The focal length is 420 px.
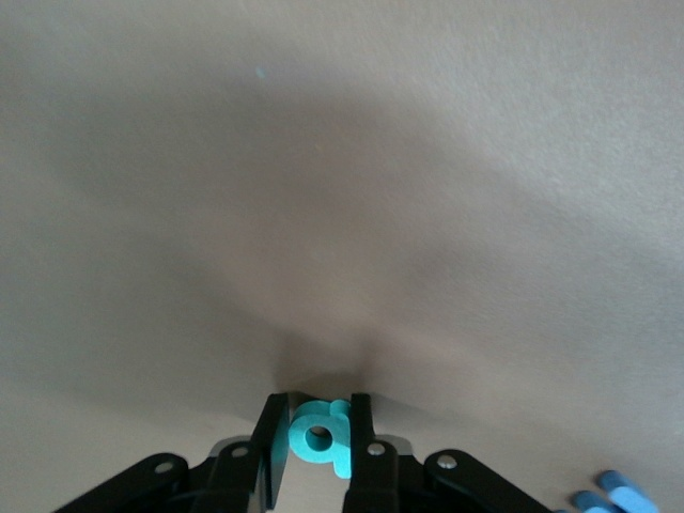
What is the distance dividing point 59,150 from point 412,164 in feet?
0.371

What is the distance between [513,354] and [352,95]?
103 mm

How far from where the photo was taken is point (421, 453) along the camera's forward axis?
0.534 feet

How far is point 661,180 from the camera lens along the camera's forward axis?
0.408 feet

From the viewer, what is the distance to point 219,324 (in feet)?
0.490

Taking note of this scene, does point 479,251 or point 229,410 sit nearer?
point 479,251

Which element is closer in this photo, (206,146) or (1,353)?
(206,146)

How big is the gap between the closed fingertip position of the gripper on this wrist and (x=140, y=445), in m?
0.076

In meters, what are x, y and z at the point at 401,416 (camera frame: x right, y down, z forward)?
(0.021, 0.059, 0.158)

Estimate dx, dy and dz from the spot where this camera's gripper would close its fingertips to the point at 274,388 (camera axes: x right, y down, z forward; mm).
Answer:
(-17, -14, -7)

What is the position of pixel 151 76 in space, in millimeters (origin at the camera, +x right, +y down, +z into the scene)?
(-58, -56, 123)

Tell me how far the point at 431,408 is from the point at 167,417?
104mm

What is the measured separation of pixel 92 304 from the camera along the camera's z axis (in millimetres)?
150

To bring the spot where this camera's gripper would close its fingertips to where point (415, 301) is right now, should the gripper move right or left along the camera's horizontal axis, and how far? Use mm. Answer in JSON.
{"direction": "right", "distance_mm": 34}

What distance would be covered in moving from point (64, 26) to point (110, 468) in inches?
6.59

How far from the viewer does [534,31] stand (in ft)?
0.373

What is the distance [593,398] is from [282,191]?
5.26 inches

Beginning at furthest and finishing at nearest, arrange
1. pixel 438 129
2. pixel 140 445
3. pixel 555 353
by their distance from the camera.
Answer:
pixel 140 445
pixel 555 353
pixel 438 129

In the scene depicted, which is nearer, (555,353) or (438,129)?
(438,129)

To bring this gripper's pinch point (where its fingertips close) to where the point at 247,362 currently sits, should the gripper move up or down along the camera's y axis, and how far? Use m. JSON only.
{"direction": "up", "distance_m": 0.024}

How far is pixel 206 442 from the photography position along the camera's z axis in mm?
167

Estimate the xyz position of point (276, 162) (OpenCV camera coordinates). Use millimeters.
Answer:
(-22, -31, 130)

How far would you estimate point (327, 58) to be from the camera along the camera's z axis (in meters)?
0.119

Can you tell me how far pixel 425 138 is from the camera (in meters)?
0.125

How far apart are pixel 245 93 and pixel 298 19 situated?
2.6 cm

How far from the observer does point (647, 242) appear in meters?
0.131

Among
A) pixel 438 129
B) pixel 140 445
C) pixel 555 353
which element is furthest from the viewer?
pixel 140 445
